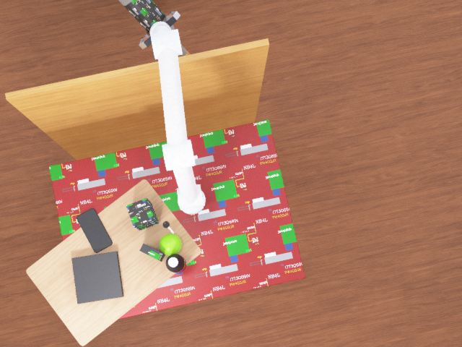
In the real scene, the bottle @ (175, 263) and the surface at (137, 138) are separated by 0.96 m, point to point.
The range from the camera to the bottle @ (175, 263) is 2.38 m.
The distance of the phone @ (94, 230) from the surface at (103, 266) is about 0.13 m.
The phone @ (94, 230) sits 2.62 m from the camera.
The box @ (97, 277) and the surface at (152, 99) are 0.64 m apart.
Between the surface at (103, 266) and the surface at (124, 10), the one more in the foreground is the surface at (103, 266).
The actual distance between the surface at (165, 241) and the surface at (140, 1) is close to 0.79 m.
